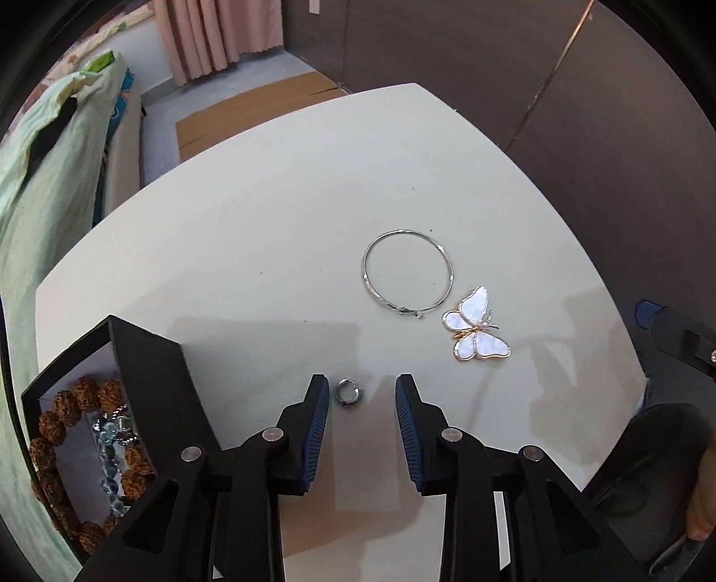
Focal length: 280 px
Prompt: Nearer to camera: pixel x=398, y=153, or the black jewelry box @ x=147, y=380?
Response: The black jewelry box @ x=147, y=380.

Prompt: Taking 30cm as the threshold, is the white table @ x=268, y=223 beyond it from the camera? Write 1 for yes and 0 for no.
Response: 0

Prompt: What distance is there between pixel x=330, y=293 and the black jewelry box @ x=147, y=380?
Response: 9.8cm.

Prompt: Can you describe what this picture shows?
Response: A gripper with two dark jaws reaches over a pale table holding several pieces of jewelry, including a thin metal hoop, a butterfly-shaped ornament and a small ring. An open black box with beaded jewelry inside sits at the left. Behind the table are a pink curtain, a flat piece of cardboard on the floor and dark brown panels.

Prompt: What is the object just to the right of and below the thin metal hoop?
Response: It is a white butterfly-shaped ornament with gold-colored edges.

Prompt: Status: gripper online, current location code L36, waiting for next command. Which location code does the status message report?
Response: The status message reports location code L36.

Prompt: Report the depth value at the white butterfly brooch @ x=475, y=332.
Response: 14.0cm.

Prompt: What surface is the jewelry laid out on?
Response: A white tabletop

